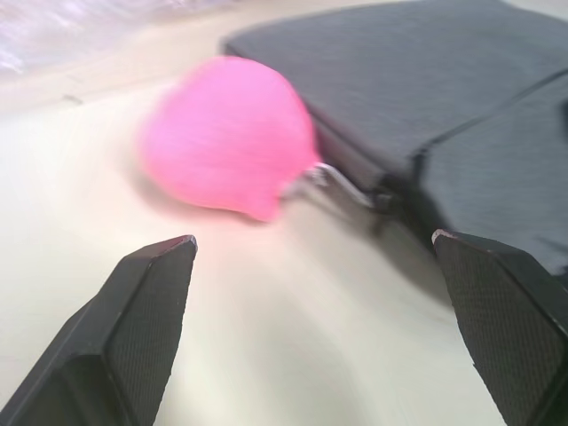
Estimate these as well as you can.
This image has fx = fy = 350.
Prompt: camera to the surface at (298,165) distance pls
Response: 7.9 in

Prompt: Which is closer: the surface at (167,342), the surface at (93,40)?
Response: the surface at (167,342)

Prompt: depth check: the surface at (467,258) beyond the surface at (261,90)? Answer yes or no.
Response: no

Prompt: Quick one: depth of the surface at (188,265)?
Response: 3.7 in

